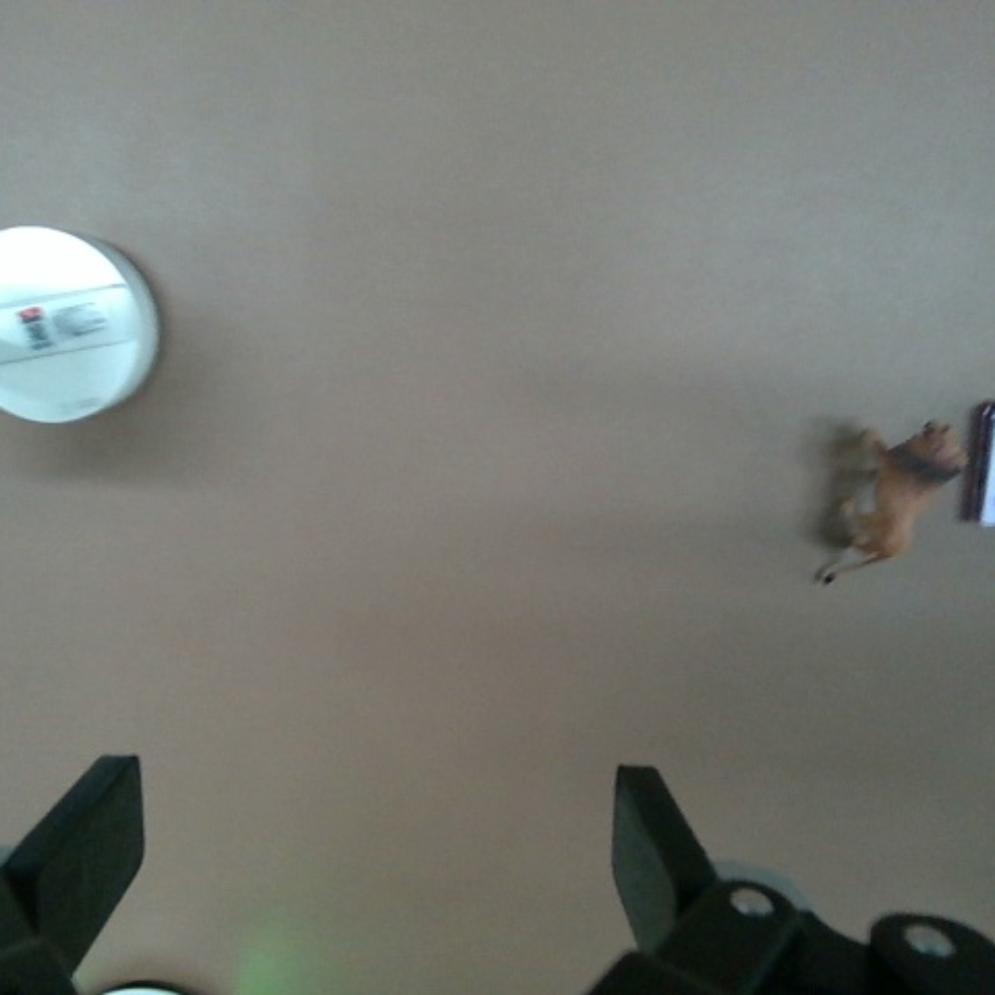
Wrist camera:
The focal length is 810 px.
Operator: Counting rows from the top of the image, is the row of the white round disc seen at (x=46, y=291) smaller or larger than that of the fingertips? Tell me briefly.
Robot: The row number is smaller for the white round disc seen at (x=46, y=291).
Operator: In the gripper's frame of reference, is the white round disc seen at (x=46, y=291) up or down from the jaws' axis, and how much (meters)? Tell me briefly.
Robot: Just 0.164 meters up.
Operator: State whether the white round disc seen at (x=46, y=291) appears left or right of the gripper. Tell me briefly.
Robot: Left.
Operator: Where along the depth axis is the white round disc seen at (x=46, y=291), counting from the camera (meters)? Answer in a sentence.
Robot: The white round disc seen at (x=46, y=291) sits about 0.486 meters away.
